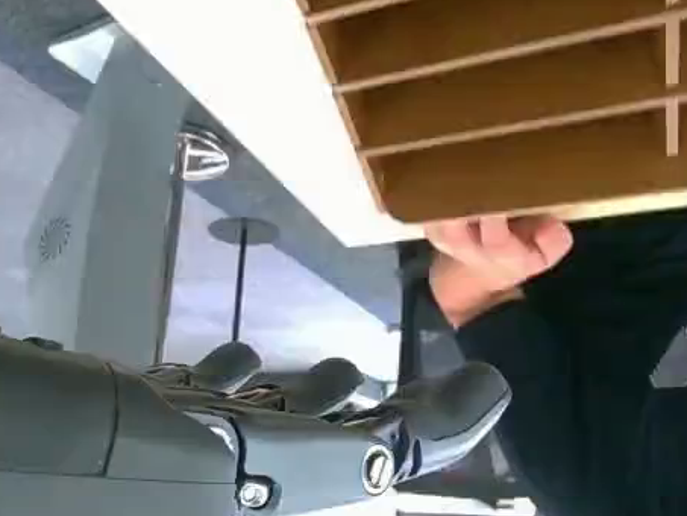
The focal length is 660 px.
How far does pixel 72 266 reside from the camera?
50.03 inches

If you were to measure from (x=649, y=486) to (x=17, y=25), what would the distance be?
5.217ft

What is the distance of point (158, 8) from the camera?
335mm

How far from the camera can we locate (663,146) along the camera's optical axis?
221 millimetres

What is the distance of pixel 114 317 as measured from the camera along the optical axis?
1311 mm

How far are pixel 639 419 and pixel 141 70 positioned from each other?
1260mm

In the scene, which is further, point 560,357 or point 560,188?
point 560,357

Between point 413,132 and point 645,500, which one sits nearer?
point 413,132

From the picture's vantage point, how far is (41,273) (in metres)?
1.313

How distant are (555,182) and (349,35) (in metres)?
0.087

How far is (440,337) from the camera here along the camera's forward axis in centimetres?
105.0

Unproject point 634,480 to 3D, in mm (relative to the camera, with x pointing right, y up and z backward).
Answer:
(332, -254, -775)

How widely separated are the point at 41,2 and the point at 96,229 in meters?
0.582

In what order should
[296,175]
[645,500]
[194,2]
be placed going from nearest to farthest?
[194,2] → [296,175] → [645,500]

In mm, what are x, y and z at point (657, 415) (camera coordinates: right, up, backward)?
(362, -182, -784)

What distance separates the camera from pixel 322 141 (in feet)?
1.525

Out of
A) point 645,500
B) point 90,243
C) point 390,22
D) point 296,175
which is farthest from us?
point 90,243

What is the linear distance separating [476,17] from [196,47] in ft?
0.689

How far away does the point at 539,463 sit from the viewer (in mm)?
818

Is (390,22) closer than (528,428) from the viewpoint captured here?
Yes

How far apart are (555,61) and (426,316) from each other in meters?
0.867

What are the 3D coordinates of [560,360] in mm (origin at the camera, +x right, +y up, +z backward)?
(267, -126, -832)

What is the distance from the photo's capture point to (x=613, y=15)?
7.29 inches
